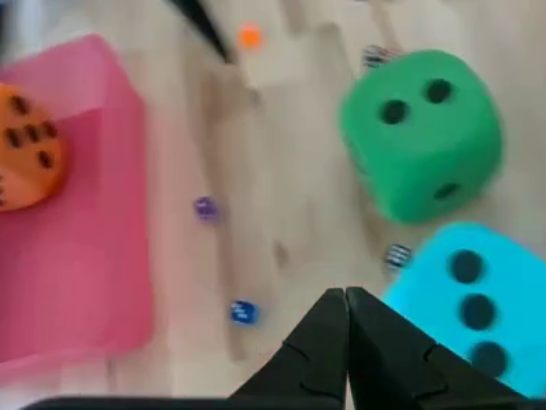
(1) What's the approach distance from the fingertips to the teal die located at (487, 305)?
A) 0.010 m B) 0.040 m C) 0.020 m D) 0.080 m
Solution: D) 0.080 m
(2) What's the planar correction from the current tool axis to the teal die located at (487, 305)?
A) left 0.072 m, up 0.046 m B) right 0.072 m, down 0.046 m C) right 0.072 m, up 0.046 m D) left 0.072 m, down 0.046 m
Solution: B) right 0.072 m, down 0.046 m
